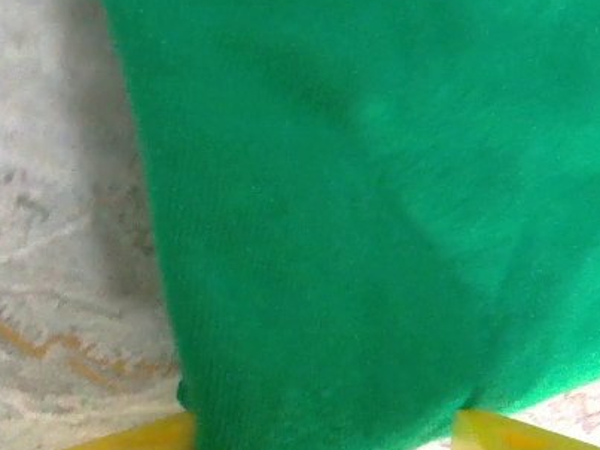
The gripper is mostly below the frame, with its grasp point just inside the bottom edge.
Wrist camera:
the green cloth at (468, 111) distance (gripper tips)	6 cm
